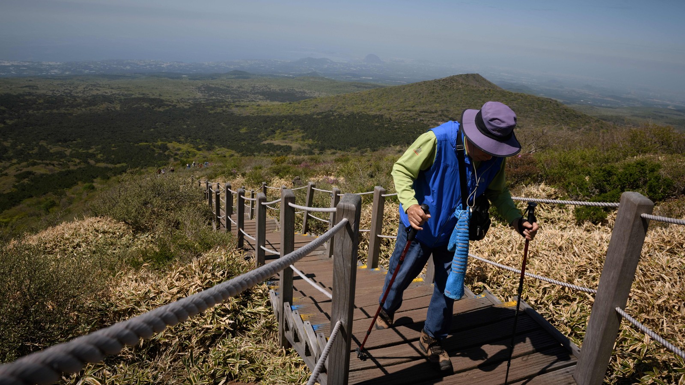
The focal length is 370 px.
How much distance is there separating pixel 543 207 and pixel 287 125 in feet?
203

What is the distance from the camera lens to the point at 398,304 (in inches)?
116

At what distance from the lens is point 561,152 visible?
31.3ft

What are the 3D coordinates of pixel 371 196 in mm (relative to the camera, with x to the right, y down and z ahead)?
(687, 95, 8617)

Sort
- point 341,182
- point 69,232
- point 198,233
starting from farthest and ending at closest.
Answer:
point 341,182 > point 69,232 > point 198,233

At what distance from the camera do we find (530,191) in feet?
24.2

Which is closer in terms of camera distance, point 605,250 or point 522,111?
point 605,250

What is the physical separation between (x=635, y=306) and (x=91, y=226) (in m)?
9.36

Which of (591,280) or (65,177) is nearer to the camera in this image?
(591,280)

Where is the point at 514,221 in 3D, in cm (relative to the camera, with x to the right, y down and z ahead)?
(125, 21, 267)

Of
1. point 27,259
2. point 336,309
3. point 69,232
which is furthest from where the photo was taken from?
point 69,232

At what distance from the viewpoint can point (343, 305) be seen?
192 cm

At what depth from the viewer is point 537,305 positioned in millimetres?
3943

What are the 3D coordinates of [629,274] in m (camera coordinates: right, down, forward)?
(1.71, 0.49, 2.20)

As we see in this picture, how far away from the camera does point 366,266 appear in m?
4.63

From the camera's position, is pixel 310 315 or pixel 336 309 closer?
pixel 336 309

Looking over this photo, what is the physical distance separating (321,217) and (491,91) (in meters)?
51.3

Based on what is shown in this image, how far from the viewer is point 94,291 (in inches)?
151

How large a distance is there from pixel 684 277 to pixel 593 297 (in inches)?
32.2

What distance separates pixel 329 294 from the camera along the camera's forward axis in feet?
7.47

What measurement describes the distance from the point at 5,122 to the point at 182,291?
94.8 metres

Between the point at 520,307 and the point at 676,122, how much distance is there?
272ft

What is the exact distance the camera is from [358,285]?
3.91 metres
